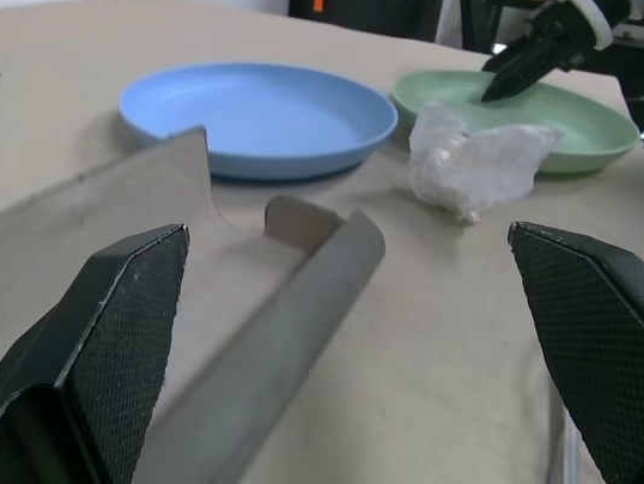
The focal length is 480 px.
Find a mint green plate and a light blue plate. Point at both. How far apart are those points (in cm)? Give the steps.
Mint green plate: pixel (600, 135), depth ≈ 39.1 cm
Light blue plate: pixel (336, 131), depth ≈ 34.9 cm
Difference across the image ≈ 22.2 cm
Depth difference = 39.1 − 34.9 = 4.2 cm
Straight-line distance = √(difference across the image² + depth difference²) = √(22.2² + 4.2²) = 22.6 cm
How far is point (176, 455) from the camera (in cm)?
11.2
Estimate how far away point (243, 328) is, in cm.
18.0
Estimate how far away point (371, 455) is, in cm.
14.6
